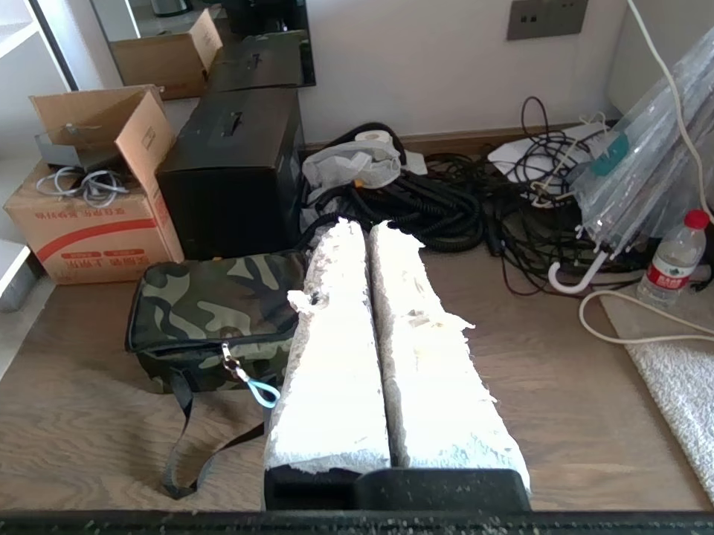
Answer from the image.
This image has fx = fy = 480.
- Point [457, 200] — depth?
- Its depth is about 1.164 meters.
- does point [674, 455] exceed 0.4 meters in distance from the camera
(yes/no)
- yes
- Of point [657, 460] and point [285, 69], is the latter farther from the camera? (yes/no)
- yes
